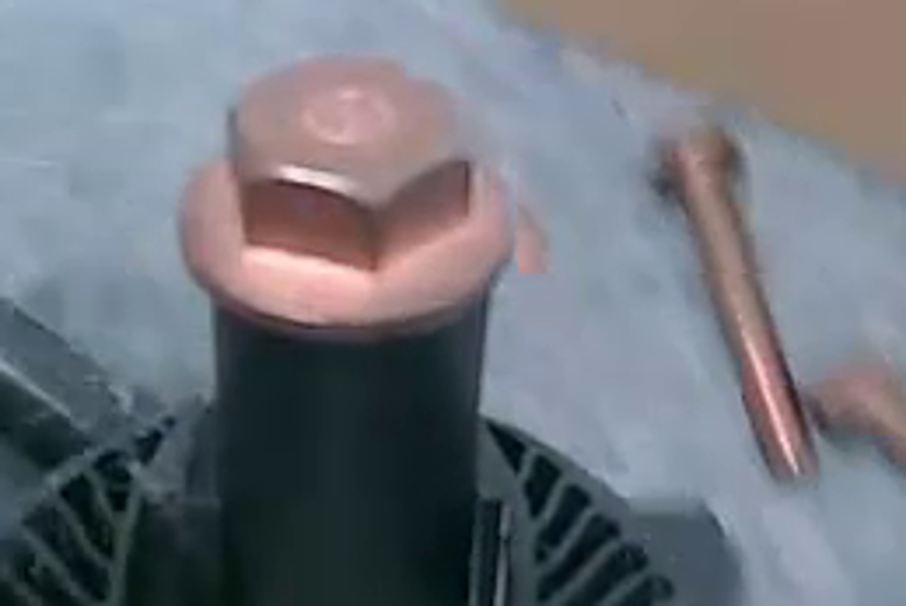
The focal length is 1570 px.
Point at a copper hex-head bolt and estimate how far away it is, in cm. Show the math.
Location: (697, 162)
Edge pixels: (685, 129), (801, 478)
Size in the image = sqrt((801 - 685)**2 + (478 - 129)**2) = 368 px
True size ~ 7.4 cm
Distance = focal length * true size / size in the image = 1570 * 7.4 / 368 = 31.6 cm
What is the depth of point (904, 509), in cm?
28.8
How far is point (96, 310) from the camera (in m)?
0.284
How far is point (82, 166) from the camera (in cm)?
30.4
